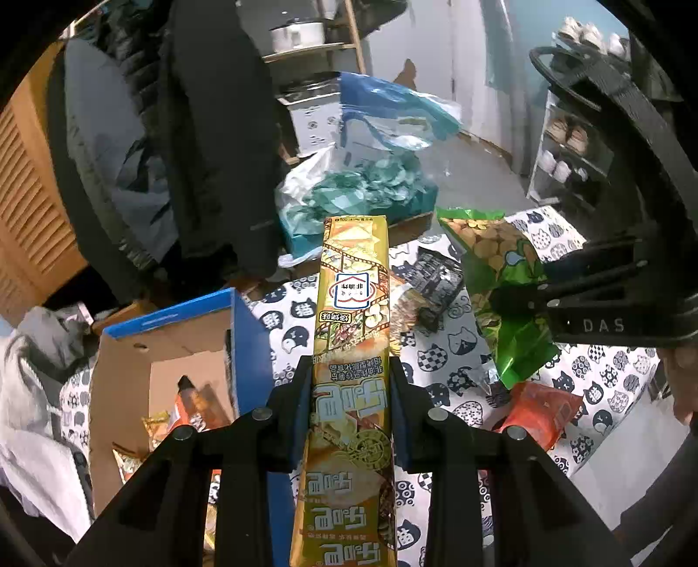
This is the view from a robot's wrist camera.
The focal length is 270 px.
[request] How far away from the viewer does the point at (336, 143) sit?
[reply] The point at (336, 143) sits 21.3 inches from the camera.
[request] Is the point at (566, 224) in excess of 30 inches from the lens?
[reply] No.
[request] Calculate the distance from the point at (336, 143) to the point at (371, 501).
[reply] The straight-line distance between the point at (336, 143) and the point at (371, 501) is 24.7 inches.
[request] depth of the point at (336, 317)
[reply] Relative to the camera, the point at (336, 317) sits at a depth of 4.9 inches.
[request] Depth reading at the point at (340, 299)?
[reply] In this image, the depth of the point at (340, 299) is roughly 5.1 inches.
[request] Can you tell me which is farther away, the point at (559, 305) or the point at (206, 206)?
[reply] Out of the point at (559, 305) and the point at (206, 206), the one further from the camera is the point at (206, 206).
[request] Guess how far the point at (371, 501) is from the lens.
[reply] The distance between the lens and the point at (371, 501) is 3.1 inches.
